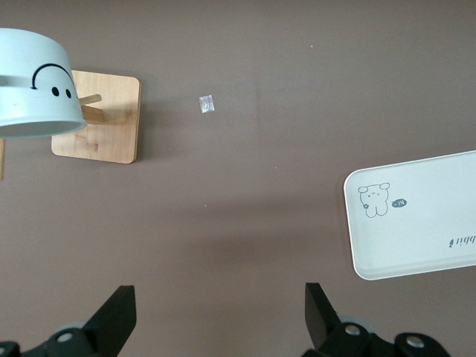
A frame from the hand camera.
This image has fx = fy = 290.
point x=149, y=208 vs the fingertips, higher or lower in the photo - Higher
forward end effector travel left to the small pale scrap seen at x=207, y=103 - 0.384 metres
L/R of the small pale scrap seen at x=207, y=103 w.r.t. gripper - Left
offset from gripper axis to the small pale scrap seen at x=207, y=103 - 0.050 metres left, 0.173 metres up
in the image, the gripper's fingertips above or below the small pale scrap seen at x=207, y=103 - Below
